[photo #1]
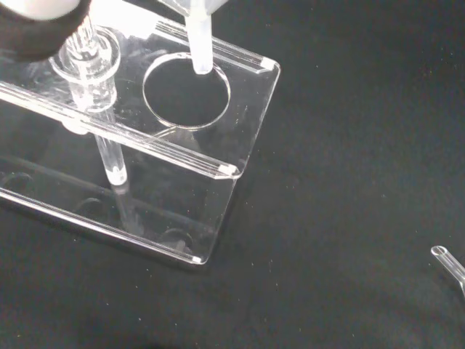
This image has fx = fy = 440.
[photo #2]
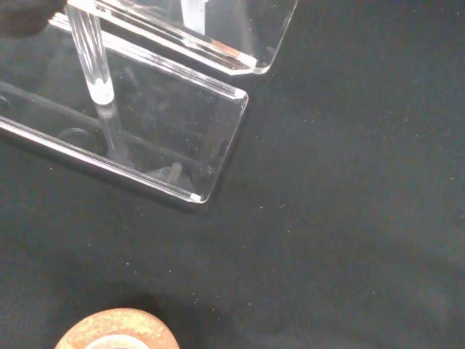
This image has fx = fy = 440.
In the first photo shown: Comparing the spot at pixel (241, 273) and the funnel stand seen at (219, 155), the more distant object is the spot at pixel (241, 273).
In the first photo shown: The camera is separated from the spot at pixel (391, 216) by 0.421 m.
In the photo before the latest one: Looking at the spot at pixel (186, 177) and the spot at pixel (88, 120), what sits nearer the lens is the spot at pixel (88, 120).
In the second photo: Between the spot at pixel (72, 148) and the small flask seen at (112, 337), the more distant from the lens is the spot at pixel (72, 148).
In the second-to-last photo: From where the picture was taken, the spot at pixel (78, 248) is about 0.372 m away.
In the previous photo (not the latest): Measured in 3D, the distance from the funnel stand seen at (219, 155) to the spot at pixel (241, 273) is 0.181 m.
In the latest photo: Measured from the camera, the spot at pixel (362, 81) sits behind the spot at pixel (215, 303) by 0.070 m.
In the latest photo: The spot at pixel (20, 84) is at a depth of 0.325 m.
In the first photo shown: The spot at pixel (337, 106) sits 0.462 m from the camera.
